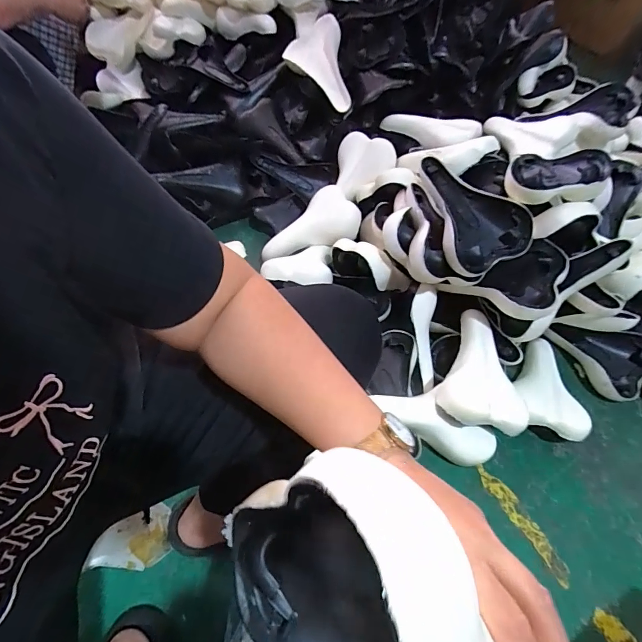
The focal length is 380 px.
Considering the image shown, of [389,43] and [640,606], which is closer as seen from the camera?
[640,606]

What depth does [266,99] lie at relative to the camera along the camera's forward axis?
1044 millimetres

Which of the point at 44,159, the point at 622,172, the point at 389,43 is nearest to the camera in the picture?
the point at 44,159

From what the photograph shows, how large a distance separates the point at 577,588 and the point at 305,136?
3.723ft

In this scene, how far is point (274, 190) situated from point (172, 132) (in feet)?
1.035

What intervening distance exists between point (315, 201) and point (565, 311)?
593 mm

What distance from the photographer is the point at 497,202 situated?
712 mm

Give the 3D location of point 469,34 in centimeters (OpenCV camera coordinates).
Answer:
(38.9, -74.9, 100.0)

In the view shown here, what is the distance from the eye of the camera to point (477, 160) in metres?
0.832

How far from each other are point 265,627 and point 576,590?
642mm

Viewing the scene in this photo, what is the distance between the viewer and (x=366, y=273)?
840 mm

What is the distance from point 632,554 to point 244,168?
3.886 feet

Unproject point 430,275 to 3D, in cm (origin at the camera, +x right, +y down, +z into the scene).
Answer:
(20.6, -8.5, 72.3)

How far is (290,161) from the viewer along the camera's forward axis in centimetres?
102.4

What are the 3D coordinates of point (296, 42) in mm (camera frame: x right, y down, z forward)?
(-64, -728, 1000)

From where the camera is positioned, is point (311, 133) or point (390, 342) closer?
point (390, 342)

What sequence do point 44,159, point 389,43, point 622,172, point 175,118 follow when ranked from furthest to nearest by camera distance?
point 175,118
point 389,43
point 622,172
point 44,159

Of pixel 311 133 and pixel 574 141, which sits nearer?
pixel 574 141

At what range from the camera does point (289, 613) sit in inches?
9.42

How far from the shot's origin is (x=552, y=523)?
0.674 metres

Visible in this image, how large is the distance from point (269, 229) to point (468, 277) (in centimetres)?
55.7

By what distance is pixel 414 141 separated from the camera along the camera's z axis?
1012mm

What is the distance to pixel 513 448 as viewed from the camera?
2.457ft
